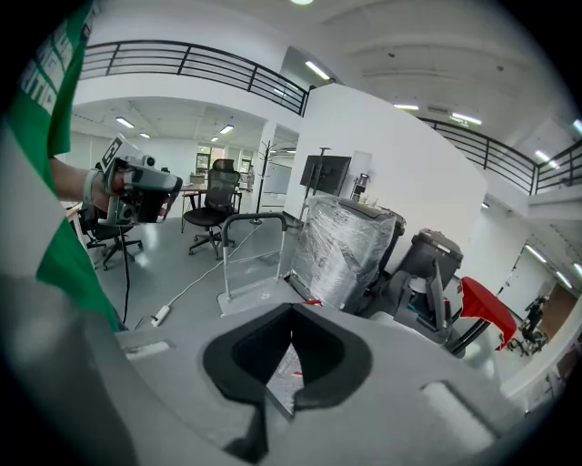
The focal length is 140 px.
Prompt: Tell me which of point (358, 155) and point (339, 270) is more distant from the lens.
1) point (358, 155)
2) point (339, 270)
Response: 1

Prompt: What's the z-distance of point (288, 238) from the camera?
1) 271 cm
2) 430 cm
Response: 1

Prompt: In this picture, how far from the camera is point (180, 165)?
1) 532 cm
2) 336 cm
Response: 1

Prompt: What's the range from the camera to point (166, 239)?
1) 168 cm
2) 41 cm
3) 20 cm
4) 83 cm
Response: 1

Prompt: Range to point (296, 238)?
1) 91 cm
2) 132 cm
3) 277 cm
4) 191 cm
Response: 3

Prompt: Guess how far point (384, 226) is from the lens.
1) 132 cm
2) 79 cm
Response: 2

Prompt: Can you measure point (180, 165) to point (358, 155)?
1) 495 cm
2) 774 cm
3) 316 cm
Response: 2

